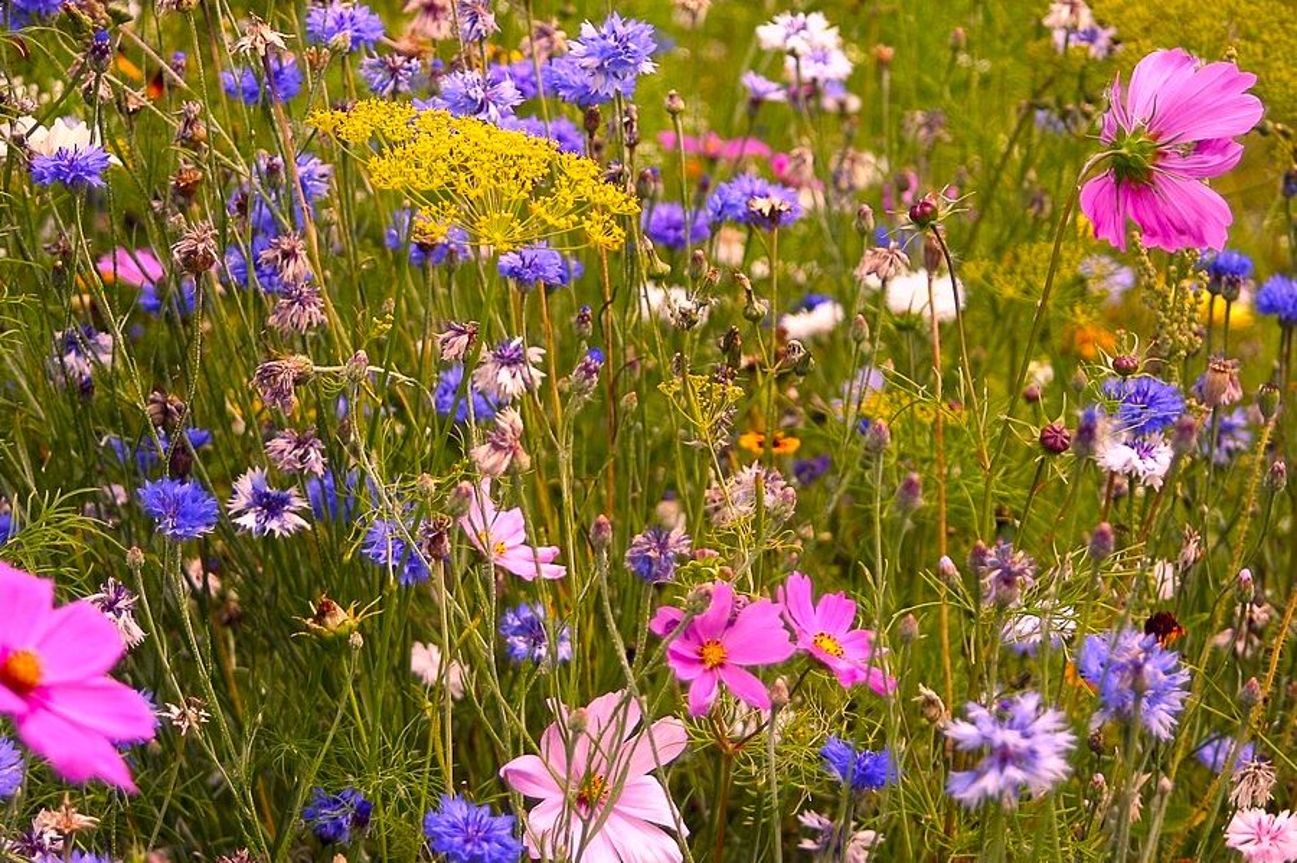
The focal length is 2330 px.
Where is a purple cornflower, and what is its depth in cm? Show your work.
Location: (1010, 751)
Opposite edges: (947, 783), (1067, 722)
Apparent size = sqrt((1067 - 947)^2 + (783 - 722)^2) = 135 px
Physical size: about 4.2 cm
Distance = focal length * physical size / apparent size = 2330 * 4.2 / 135 = 72.5 cm
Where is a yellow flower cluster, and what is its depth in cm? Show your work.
Location: (483, 177)
Opposite edges: (310, 120), (624, 232)
Apparent size = sqrt((624 - 310)^2 + (232 - 120)^2) = 333 px
Physical size: about 12.6 cm
Distance = focal length * physical size / apparent size = 2330 * 12.6 / 333 = 88.2 cm
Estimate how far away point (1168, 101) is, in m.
0.892
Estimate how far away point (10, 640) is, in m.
0.694
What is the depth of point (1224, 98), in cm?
88.4
